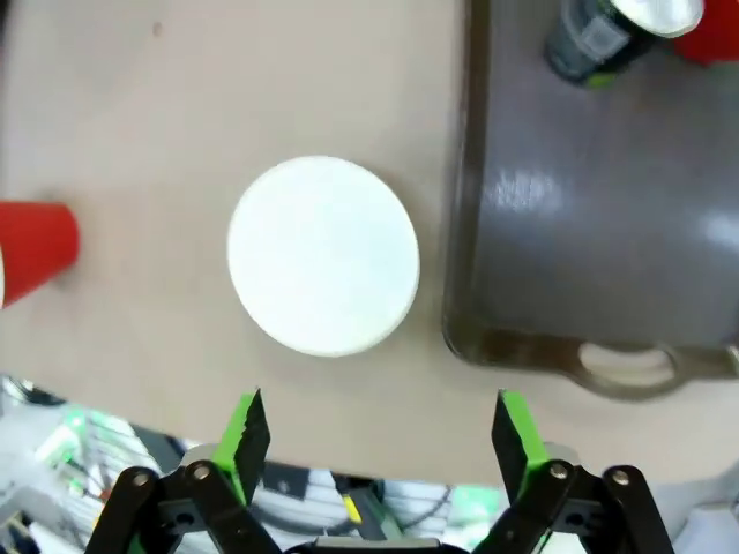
Could you estimate how far the dark can at pixel [601, 36] is from the camera? Around 0.15 m
Depth reading at the point at [259, 513]? Around 0.54 m
What is the distance between the camera and the point at [646, 463]? Around 0.30 m
How far does the point at [628, 157] lie from the point of view of this shot? Around 0.24 m
Where along the depth axis is the point at [507, 357], counting from the camera? Around 0.26 m
Compute the norm of the vector from the dark can at pixel [601, 36] to the point at [628, 157]. Around 0.11 m
What's the z-distance of the point at [363, 466] from the camera? Around 0.33 m
In this image, which is closer: the point at [139, 237] or the point at [464, 60]? The point at [464, 60]
